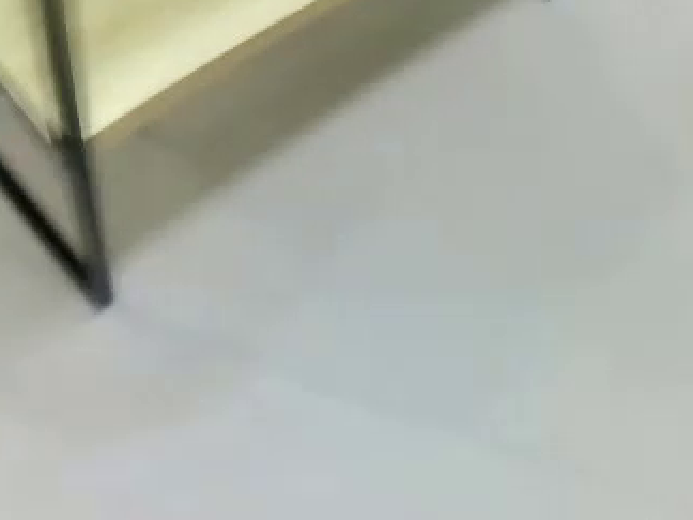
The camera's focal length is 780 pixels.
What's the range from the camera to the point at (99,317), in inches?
The distance from the camera to the point at (99,317) is 16in.
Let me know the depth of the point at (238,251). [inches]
In camera coordinates, the point at (238,251) has a depth of 17in.
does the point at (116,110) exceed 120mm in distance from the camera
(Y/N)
Y
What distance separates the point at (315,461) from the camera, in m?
Looking through the camera, the point at (315,461) is about 0.40m away.
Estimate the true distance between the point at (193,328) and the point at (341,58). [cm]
distance from the point at (193,328) to the point at (341,58) is roughly 20cm
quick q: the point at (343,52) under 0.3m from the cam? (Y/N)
N
